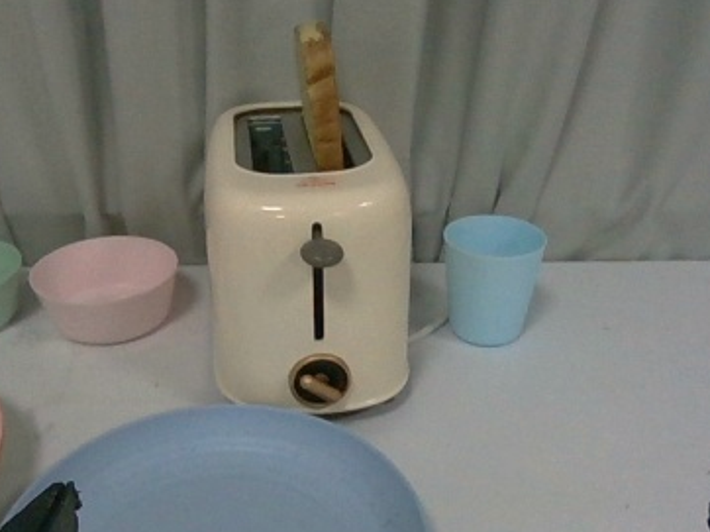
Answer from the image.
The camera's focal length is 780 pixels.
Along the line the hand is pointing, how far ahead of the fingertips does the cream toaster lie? 335 mm
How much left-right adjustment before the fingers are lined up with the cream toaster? left by 3 mm
